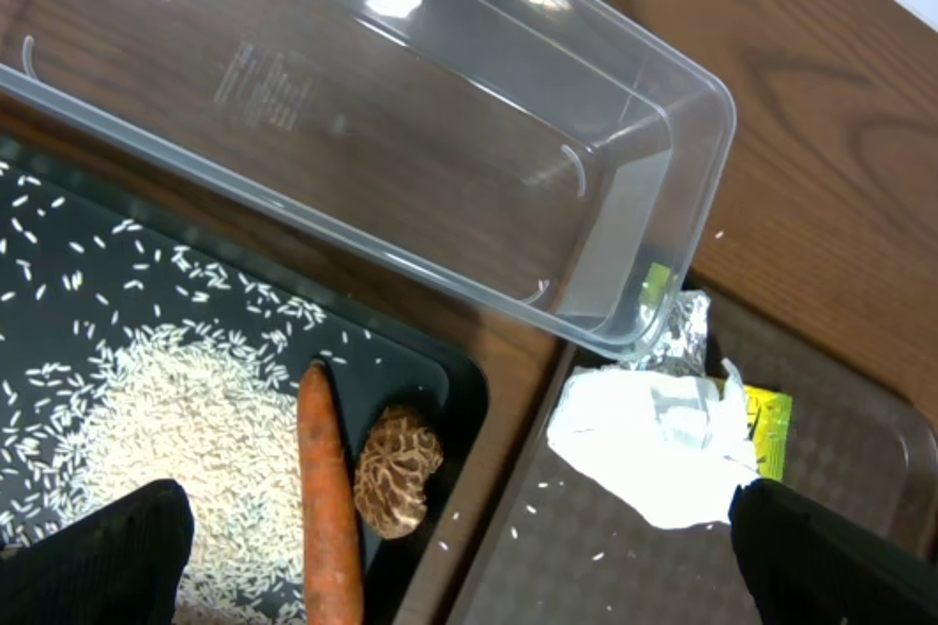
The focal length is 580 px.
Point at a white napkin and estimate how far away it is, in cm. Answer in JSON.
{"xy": [647, 429], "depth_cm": 30.8}
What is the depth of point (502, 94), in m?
0.32
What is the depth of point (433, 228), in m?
0.31
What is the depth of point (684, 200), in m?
0.26
